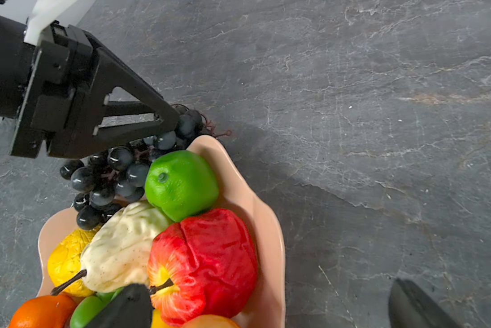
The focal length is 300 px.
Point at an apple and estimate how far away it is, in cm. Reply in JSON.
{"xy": [202, 268], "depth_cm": 18.9}
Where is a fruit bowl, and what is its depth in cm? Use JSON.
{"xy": [261, 317], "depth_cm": 19.4}
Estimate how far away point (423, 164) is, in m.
0.243
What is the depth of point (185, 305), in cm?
18.3
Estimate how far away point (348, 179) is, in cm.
26.0
